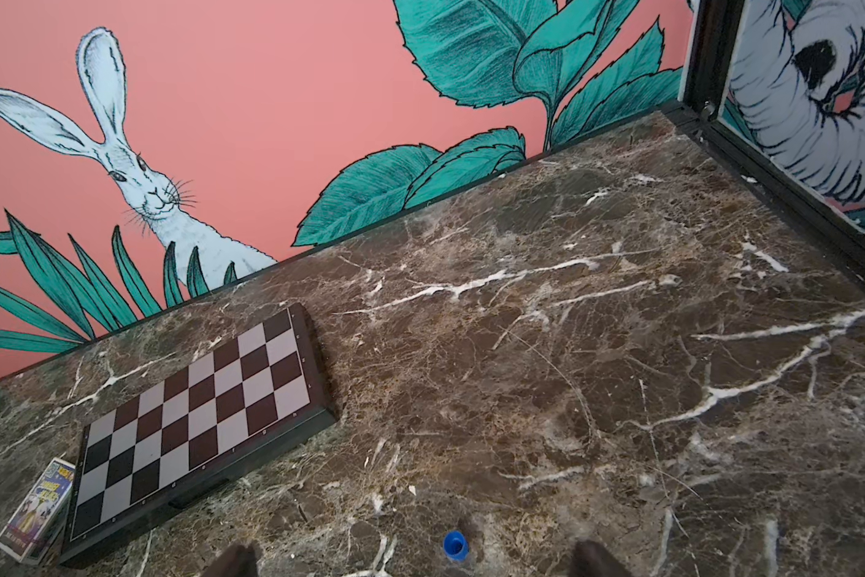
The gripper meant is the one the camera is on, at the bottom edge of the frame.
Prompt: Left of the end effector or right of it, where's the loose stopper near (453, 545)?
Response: right

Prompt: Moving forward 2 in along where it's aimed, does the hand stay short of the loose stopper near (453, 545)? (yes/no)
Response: Yes.

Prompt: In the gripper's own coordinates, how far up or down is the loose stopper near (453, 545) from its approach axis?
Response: 6.8 in down.

